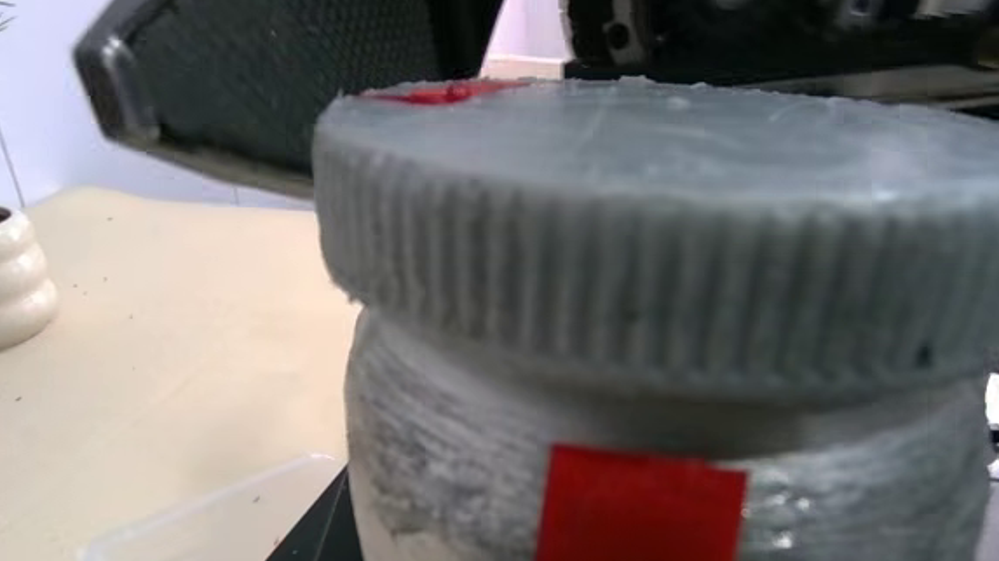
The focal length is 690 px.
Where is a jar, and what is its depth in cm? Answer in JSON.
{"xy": [764, 288], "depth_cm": 4.8}
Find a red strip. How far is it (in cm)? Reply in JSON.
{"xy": [638, 530], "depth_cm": 5.5}
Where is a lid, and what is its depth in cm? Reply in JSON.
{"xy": [638, 234], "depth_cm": 4.7}
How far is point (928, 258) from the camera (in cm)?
4.8
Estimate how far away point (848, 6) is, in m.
0.092
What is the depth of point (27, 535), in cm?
34.7
